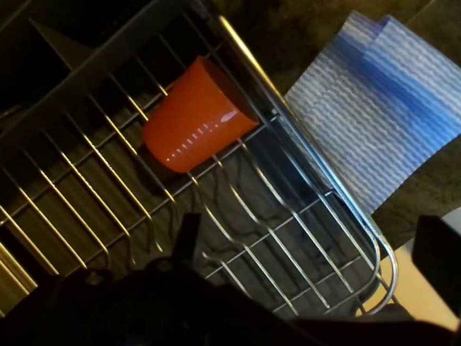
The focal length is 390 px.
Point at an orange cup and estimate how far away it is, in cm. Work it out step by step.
Position in the image: (200, 117)
Edges: (169, 89), (219, 152)
Apparent span = sqrt((219 - 169)^2 + (152 - 89)^2) = 80 px
True span ≈ 6.7 cm
Depth = focal length * true span / apparent span = 390 * 6.7 / 80 = 32.7 cm
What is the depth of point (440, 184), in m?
0.431
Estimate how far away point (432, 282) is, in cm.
14.5
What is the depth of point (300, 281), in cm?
41.2
